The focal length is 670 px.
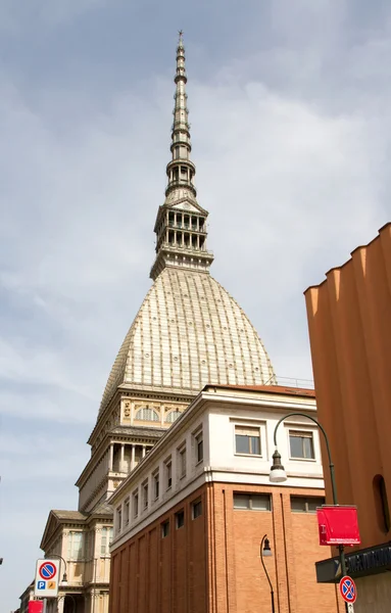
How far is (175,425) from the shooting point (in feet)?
150

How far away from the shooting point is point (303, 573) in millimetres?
38031

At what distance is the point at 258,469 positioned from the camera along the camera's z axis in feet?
131

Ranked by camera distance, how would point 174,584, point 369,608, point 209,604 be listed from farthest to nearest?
point 174,584 > point 209,604 > point 369,608

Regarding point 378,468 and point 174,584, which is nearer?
point 378,468

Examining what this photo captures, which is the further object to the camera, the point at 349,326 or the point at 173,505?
the point at 173,505

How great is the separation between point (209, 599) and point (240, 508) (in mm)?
5327

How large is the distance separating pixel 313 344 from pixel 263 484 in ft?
40.1

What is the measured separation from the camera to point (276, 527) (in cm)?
3869

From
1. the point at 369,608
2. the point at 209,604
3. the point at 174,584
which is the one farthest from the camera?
the point at 174,584

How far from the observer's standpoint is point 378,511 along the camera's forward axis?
25.3m

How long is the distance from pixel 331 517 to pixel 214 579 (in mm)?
17680

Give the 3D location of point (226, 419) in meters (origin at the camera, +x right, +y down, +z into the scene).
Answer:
(1.86, 6.86, 40.59)

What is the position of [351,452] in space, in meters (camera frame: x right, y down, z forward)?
(6.36, 5.93, 27.20)

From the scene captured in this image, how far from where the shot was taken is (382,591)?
24.5 meters

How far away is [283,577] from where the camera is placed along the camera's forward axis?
37375 mm

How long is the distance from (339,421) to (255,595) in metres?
13.6

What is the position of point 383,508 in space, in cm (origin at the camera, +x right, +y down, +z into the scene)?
(715, 767, 2541)

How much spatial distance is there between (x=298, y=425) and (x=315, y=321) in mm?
12445

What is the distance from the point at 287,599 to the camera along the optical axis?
36969mm

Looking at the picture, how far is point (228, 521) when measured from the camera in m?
37.9

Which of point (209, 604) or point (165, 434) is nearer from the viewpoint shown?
point (209, 604)

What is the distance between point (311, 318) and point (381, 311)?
5574 mm
